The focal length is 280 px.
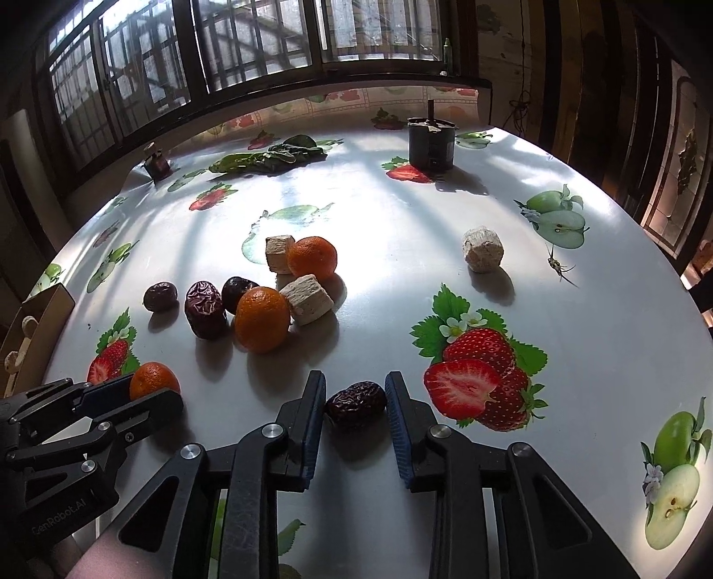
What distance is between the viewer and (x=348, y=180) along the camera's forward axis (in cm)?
28.5

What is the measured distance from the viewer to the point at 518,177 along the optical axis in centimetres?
26.0

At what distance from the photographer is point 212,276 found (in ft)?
0.650

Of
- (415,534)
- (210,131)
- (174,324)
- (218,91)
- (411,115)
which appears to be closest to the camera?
(415,534)

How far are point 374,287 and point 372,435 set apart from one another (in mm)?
91

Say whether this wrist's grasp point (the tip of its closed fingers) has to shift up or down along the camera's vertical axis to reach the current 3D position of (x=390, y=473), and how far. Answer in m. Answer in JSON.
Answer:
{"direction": "down", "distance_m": 0.034}

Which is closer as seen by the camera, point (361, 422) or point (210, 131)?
point (361, 422)

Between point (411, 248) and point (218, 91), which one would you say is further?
point (218, 91)

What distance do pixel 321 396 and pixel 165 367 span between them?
0.312 feet

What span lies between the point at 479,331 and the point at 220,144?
663 mm

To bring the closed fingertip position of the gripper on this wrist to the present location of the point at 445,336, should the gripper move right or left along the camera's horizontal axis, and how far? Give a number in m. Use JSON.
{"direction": "right", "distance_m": 0.049}

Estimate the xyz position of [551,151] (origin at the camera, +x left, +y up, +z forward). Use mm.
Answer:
(-884, 693, 819)

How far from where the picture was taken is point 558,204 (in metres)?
0.205

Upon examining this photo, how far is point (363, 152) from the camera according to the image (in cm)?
35.0

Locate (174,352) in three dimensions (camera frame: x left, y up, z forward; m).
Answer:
(0.119, -0.030, 0.153)

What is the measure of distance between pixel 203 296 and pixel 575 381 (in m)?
0.226

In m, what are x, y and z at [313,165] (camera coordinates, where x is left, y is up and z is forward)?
(0.053, 0.193, 0.333)

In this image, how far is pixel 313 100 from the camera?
1.477 feet

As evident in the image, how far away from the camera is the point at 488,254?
156 millimetres

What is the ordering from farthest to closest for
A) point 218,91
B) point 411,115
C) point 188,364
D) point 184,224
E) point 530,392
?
point 218,91 > point 411,115 > point 184,224 > point 188,364 > point 530,392

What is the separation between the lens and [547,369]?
4.69 inches

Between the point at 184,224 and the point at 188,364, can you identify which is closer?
the point at 188,364

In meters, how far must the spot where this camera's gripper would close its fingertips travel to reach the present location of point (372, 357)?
0.017

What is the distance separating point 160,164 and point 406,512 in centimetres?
75.4

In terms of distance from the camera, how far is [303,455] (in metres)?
0.070

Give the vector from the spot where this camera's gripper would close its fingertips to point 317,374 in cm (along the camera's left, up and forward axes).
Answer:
(1.6, 0.8, -1.7)

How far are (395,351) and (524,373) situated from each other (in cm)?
7.1
